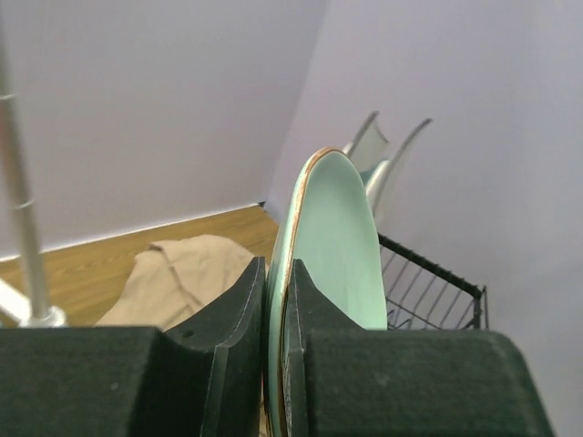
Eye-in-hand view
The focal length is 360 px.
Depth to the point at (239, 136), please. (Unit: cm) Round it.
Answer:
around 81cm
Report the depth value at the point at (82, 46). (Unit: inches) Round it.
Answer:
around 20in
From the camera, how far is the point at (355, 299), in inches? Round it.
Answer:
around 10in
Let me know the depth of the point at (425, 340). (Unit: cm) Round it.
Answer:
around 3cm
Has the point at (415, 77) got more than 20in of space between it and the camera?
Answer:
yes
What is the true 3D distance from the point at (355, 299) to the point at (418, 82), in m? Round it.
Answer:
around 0.57m
